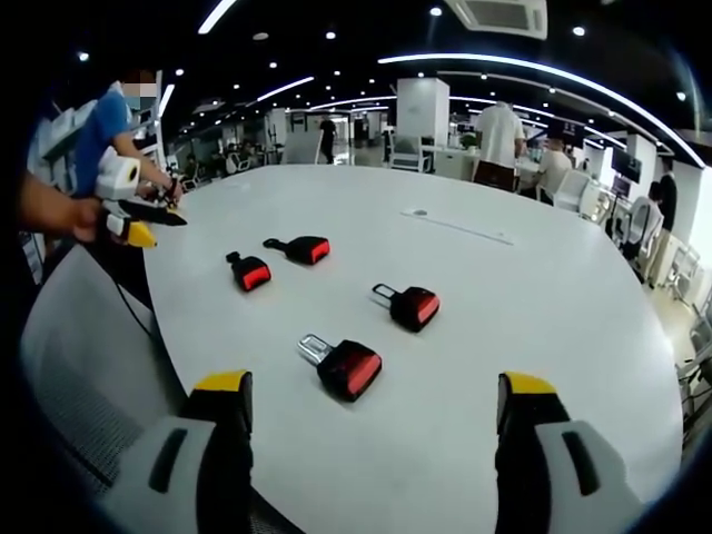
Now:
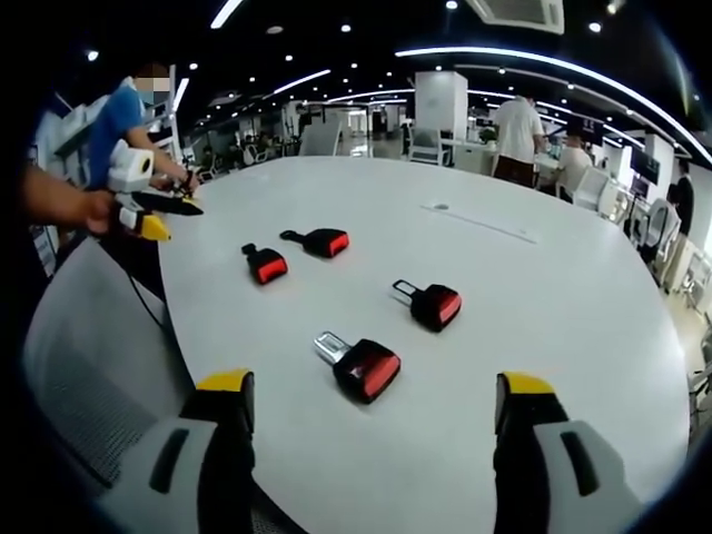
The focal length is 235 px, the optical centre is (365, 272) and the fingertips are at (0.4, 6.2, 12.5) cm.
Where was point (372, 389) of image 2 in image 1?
[355, 388]
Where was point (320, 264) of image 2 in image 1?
[302, 270]
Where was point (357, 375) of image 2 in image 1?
[341, 374]
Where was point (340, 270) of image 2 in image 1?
[322, 276]
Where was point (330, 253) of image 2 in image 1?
[312, 259]
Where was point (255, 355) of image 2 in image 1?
[243, 359]
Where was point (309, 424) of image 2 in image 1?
[296, 423]
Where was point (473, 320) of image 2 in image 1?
[452, 321]
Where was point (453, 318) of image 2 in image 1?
[431, 318]
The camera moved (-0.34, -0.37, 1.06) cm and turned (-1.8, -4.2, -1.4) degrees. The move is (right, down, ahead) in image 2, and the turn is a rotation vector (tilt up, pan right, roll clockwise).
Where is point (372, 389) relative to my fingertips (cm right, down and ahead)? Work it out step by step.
Same point in image 1: (355, 388)
Lens distortion: too large to triangulate
Estimated depth ≈ 17.7 cm
Right of the camera ≈ 0.6 cm
Down from the camera ≈ 9.7 cm
From the fingertips = (right, down, depth) − fingertips = (0.6, 9.7, 17.7) − (0.4, 6.2, 12.5) = (0.2, 3.5, 5.2) cm
Between the fingers? no
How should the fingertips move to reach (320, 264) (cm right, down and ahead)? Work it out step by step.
Same point in image 1: (302, 270)
Lens distortion: small
With the camera's turn undone = (302, 270) rotated by (1.8, 4.2, 1.4) degrees = (320, 261)
Parallax in y = 261 − 264 = -3 px, too small to triangulate
Estimated depth ≈ 36.7 cm
Right of the camera = (x − centre x) × depth / focal length = (320 − 365) × 36.7 / 235 = -7.0 cm
Down from the camera = (y − centre y) × depth / focal length = (264 − 272) × 36.7 / 235 = -1.2 cm
From the fingertips = (right, down, depth) − fingertips = (-7.0, -1.2, 36.7) − (0.4, 6.2, 12.5) = (-7.4, -7.4, 24.2) cm
Between the fingers? no
